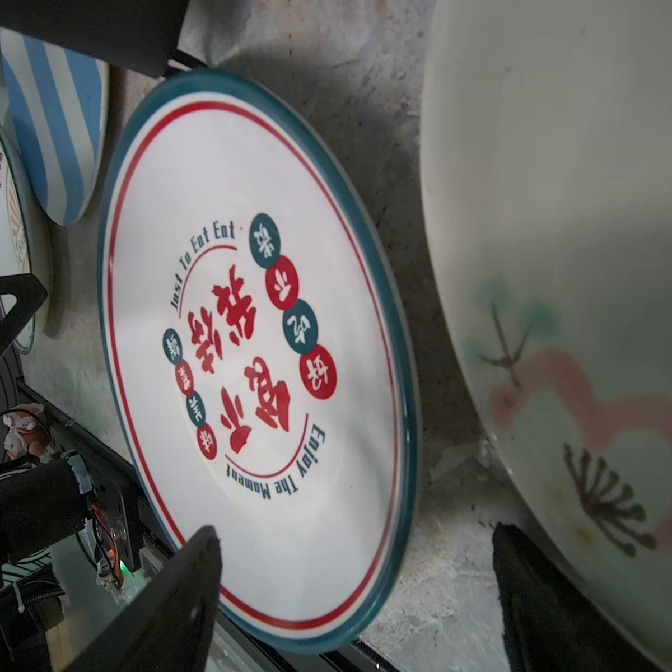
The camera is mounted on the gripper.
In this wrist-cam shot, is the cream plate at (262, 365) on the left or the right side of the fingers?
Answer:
Left
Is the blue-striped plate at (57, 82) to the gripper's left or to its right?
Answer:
Left
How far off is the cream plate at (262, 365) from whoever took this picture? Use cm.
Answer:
15.3 centimeters
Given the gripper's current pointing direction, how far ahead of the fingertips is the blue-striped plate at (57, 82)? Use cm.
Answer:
23.4 centimeters
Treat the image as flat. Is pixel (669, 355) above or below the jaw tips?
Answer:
Above
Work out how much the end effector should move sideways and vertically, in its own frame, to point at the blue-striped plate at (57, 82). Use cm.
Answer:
Left: 19.4 centimeters / up: 11.3 centimeters
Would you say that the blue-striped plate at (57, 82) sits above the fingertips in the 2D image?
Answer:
Yes
